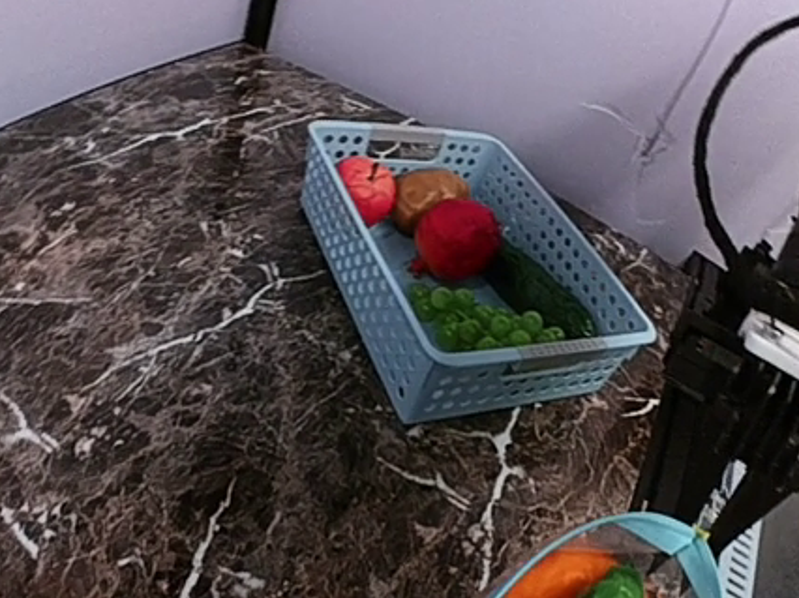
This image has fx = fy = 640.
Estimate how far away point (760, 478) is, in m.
0.217
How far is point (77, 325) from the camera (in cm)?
42.2
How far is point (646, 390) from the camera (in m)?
0.565
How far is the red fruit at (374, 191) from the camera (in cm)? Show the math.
True size ≈ 5.9 cm
Edge pixels: (356, 157), (387, 215)
Size in pixels = √((387 − 356)² + (215 − 157)²) = 66 px
Distance from the camera = focal length × true size ÷ size in pixels = 640 × 5.9 ÷ 66 = 57.2 cm
